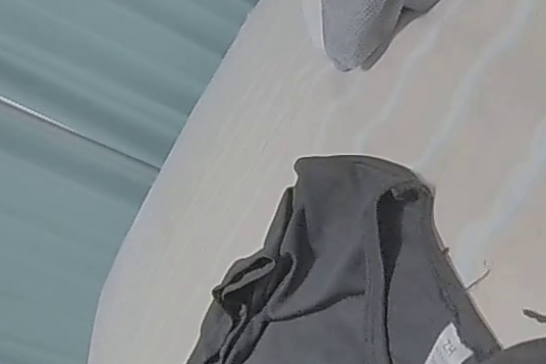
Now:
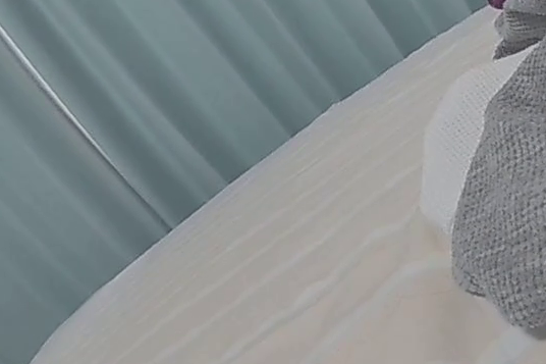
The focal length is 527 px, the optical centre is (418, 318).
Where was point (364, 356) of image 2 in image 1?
[311, 120]
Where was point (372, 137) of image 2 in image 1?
[287, 26]
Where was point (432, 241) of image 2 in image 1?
[320, 54]
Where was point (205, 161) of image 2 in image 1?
[166, 106]
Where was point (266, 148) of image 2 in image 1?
[211, 74]
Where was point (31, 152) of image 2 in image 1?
[20, 164]
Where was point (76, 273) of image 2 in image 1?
[99, 246]
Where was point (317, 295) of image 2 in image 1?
[283, 117]
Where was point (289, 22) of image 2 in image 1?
out of view
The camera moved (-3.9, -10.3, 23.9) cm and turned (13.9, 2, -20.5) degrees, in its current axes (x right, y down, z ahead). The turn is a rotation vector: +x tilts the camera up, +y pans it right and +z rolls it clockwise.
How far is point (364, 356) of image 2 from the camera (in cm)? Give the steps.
Same point in image 1: (311, 120)
Lens distortion: too large to triangulate
Depth ≈ 21.8 cm
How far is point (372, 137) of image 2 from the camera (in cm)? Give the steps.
Same point in image 1: (287, 26)
Lens distortion: too large to triangulate
Depth ≈ 54.0 cm
